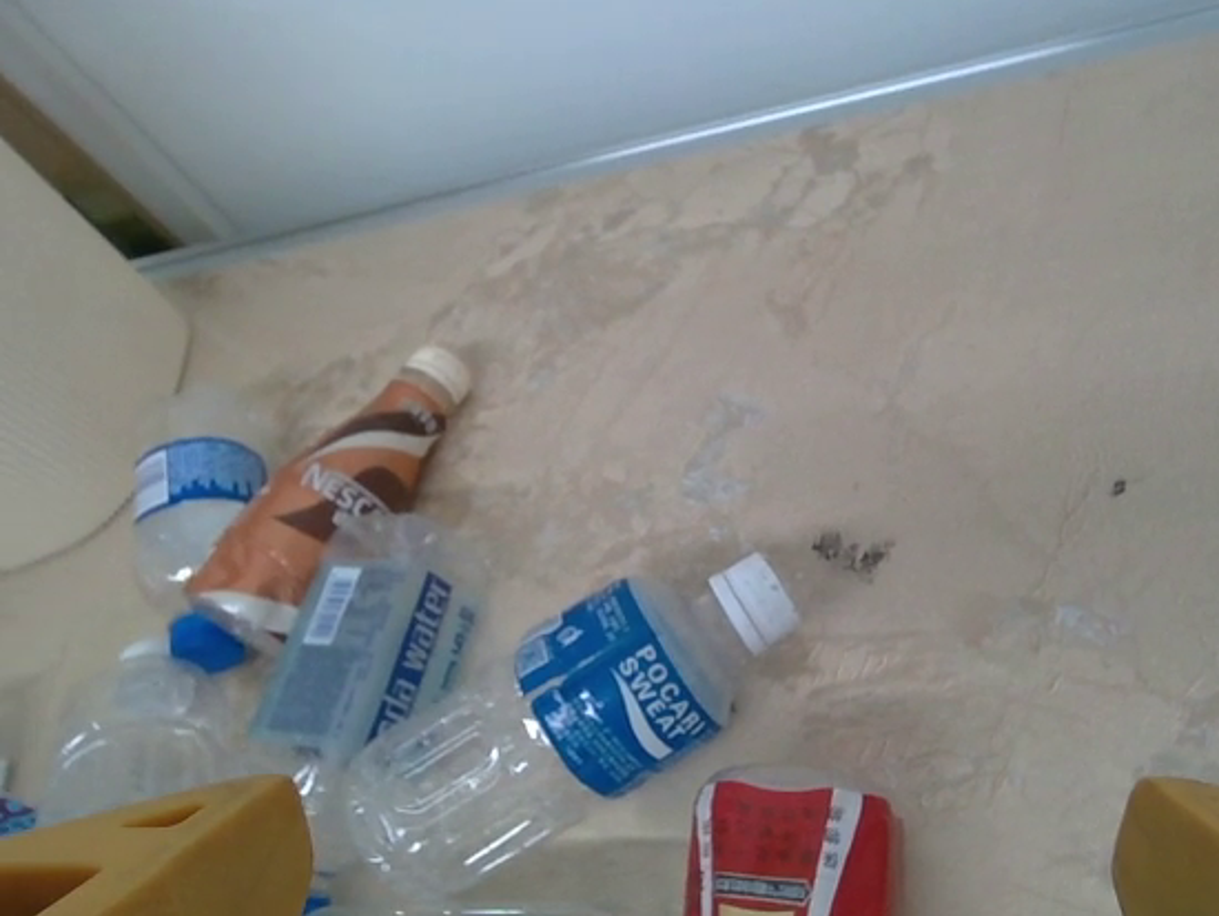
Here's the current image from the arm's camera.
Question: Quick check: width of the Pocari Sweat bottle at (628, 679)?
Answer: 2.3 inches

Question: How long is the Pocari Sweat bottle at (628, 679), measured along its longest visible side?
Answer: 6.3 inches

